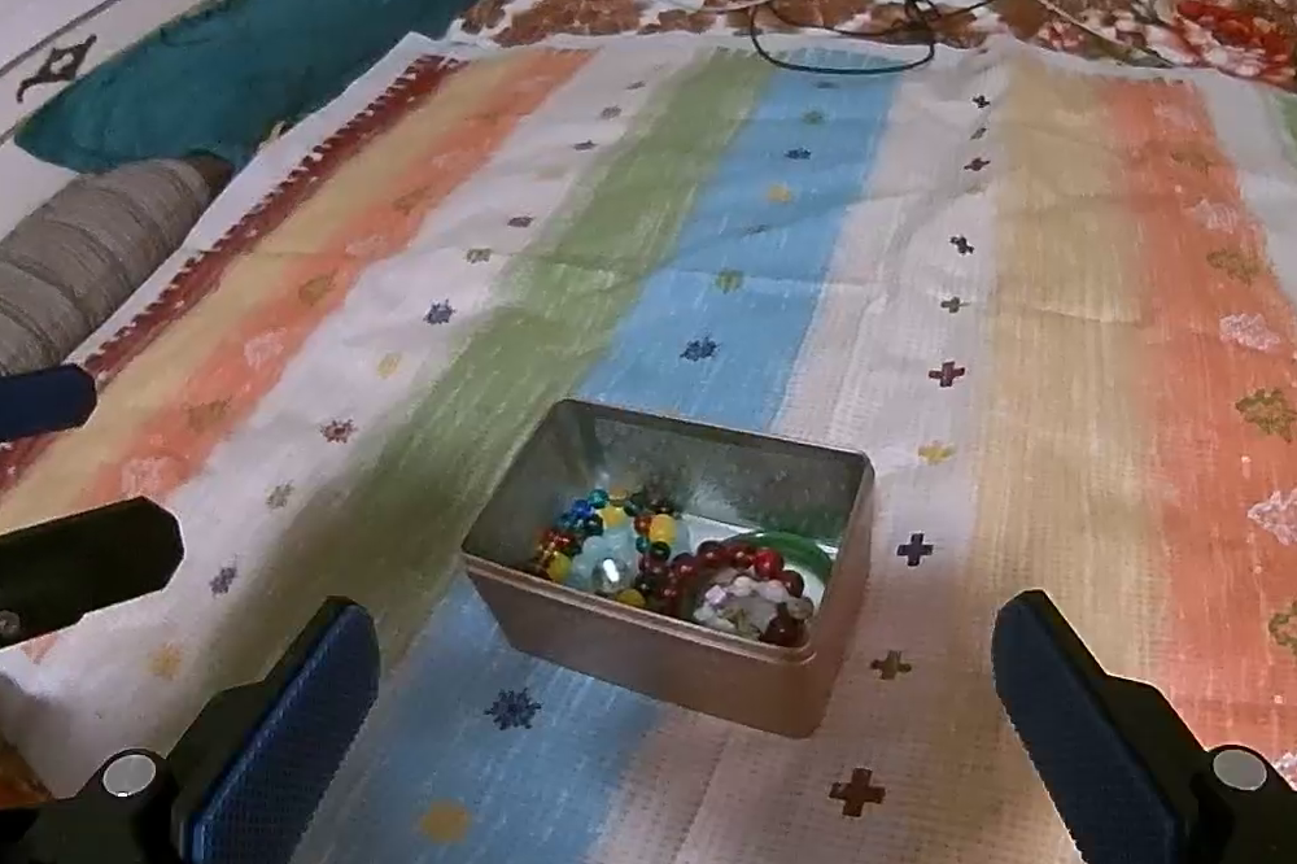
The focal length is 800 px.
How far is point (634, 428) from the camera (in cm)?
34.4
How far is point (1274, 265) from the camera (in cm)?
44.1
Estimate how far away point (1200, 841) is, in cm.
6.0
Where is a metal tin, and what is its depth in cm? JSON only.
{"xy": [747, 479], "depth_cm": 33.8}
